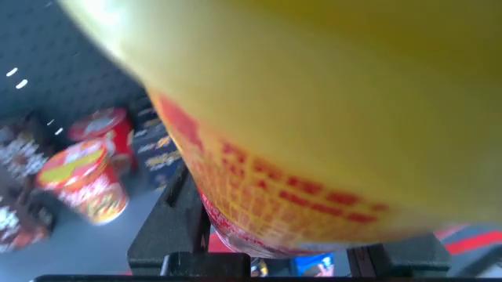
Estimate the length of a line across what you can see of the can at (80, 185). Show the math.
Physical size ≈ 12.2 cm
Edge pixels: (67, 149), (96, 224)
Size in the image = √((96 - 67)² + (224 - 149)²) = 80 px
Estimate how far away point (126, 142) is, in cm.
46.1
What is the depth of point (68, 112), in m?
0.469
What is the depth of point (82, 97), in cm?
46.7
